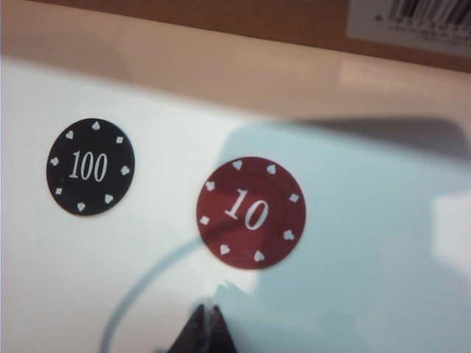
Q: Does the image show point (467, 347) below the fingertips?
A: Yes.
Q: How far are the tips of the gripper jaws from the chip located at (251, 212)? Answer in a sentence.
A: The fingertips are 3.4 centimeters from the chip located at (251, 212).
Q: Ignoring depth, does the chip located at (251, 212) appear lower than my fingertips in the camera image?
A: No.
